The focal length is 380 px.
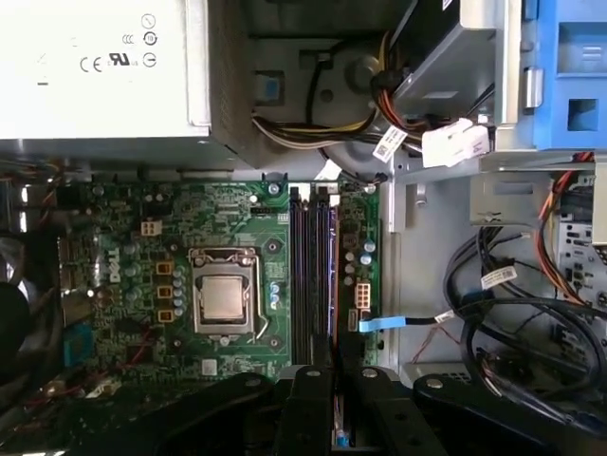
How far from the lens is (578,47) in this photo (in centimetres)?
13.0

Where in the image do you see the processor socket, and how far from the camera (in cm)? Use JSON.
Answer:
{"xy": [225, 297], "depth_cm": 28.4}

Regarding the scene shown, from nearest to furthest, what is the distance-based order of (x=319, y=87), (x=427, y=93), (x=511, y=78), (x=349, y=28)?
(x=511, y=78), (x=427, y=93), (x=349, y=28), (x=319, y=87)

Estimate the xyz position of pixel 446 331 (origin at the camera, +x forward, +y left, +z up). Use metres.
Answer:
(0.305, -0.116, -0.081)

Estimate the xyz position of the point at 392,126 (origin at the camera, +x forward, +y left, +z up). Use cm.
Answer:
(25.1, -5.9, 7.1)

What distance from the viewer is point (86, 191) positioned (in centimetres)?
28.1

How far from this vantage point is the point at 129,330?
0.290 meters

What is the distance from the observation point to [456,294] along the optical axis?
305mm

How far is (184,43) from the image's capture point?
13.6cm

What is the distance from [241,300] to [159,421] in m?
0.199

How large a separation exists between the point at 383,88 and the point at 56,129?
0.176m

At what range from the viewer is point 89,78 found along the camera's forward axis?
0.136 metres

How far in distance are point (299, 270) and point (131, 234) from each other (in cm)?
12.9

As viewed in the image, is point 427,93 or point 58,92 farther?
point 427,93

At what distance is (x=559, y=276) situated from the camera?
0.257 meters

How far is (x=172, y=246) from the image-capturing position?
0.285m

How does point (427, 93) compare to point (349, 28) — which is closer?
point (427, 93)

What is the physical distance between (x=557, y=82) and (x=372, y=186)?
160 mm
